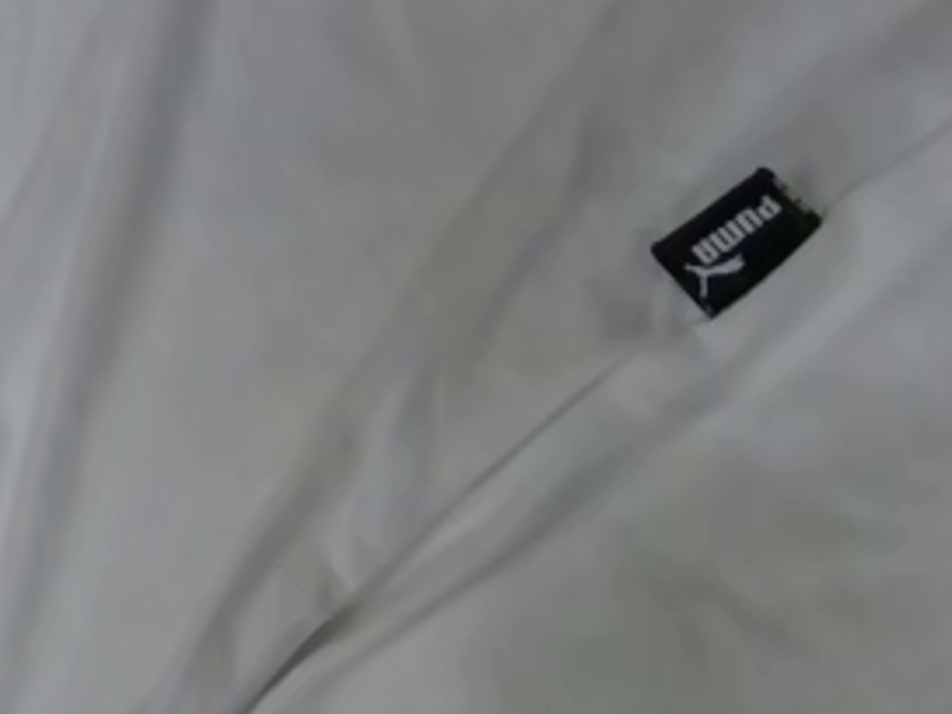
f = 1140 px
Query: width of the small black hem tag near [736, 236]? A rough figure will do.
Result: 1 centimetre
